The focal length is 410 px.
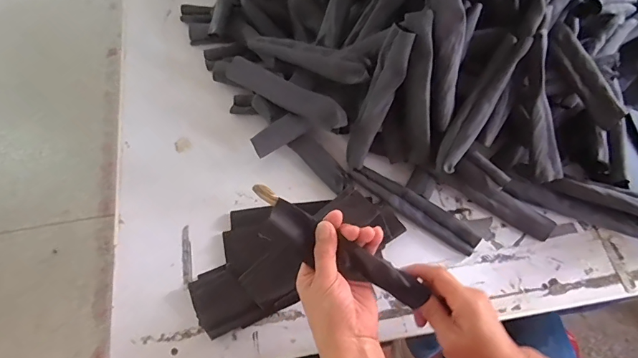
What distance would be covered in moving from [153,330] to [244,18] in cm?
46.0

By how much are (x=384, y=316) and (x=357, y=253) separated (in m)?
0.13

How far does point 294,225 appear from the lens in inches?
16.10

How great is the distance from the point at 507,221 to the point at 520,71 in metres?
0.19

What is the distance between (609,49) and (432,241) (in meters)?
0.36

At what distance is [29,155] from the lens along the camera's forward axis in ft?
4.86

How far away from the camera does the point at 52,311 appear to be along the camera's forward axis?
1237 millimetres

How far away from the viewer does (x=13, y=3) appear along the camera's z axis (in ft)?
6.54

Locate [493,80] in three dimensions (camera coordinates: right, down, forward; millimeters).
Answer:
(211, -119, 499)

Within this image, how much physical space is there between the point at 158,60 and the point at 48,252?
986 millimetres

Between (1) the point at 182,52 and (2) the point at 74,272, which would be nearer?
(1) the point at 182,52

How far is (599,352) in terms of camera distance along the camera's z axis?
1.21 meters

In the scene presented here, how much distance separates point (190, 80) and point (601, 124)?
0.57 metres

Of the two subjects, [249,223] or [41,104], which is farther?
[41,104]

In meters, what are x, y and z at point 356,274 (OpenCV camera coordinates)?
(0.039, 0.099, 0.426)

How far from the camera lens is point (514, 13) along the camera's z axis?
53.8cm

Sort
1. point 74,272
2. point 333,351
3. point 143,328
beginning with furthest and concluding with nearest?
point 74,272, point 143,328, point 333,351

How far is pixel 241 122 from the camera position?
60.4cm

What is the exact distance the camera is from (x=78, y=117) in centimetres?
150.3

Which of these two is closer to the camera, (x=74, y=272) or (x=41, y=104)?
(x=74, y=272)

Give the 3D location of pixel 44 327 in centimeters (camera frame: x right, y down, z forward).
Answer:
(-81.1, 43.9, 122.0)

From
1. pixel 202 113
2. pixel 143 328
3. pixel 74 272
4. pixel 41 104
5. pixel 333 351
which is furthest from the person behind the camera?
pixel 41 104

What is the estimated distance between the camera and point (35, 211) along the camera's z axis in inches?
54.16
